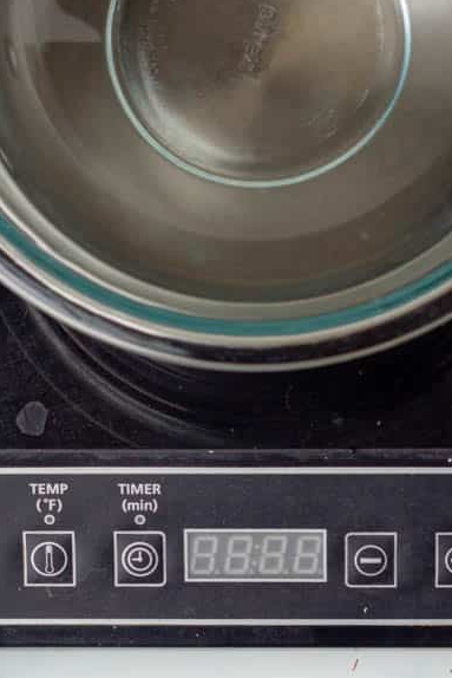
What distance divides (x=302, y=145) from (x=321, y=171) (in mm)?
14

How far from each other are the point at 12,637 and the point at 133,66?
275 millimetres

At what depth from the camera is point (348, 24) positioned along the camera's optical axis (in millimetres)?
572

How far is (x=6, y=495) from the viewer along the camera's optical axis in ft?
1.93

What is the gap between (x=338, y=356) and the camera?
20.0 inches

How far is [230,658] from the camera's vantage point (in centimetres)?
66

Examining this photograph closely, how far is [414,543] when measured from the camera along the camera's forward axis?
0.59 meters

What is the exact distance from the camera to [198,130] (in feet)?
1.88

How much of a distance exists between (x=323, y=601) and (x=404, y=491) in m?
0.07

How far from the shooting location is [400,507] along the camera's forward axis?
1.92 feet

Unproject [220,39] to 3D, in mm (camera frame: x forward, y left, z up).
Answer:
(570, 3, 134)

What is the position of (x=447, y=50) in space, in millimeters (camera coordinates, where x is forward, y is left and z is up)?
(567, -100, 129)

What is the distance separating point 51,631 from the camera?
596 mm

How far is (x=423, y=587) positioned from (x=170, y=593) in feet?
0.40

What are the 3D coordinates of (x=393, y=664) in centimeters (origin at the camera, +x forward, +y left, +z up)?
(67, -9, -18)

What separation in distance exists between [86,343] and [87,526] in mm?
87

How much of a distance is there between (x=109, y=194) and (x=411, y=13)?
0.52 feet

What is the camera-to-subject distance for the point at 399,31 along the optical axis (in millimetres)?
573
